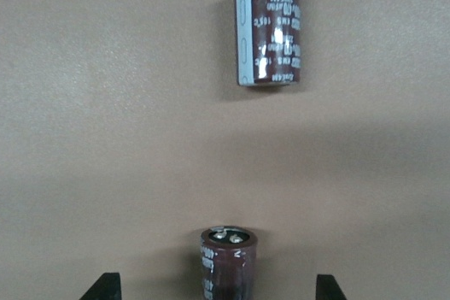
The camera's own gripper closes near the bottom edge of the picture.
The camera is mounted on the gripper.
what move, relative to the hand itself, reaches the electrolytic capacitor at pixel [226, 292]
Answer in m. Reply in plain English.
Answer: Roughly 0.004 m to the right, 0.001 m up and 0.002 m back.
